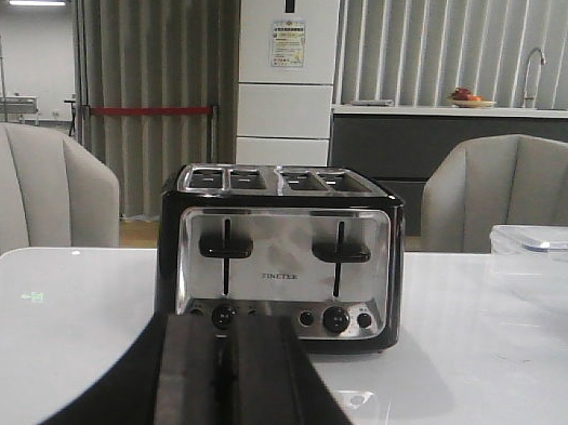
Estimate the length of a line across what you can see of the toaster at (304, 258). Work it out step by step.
Physical span ≈ 25.0 cm
Endpoints: (159, 250), (402, 264)
Span in the image = √((402 - 159)² + (264 - 250)²) = 243 px
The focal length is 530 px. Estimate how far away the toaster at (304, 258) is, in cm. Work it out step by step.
Depth = focal length × physical span / span in the image = 530 × 25.0 / 243 = 54.5 cm
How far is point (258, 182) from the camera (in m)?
0.64
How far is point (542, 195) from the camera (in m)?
1.63
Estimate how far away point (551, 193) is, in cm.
161.2
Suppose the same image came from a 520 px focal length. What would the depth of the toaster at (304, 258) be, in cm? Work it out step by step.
Depth = focal length × physical span / span in the image = 520 × 25.0 / 243 = 53.5 cm
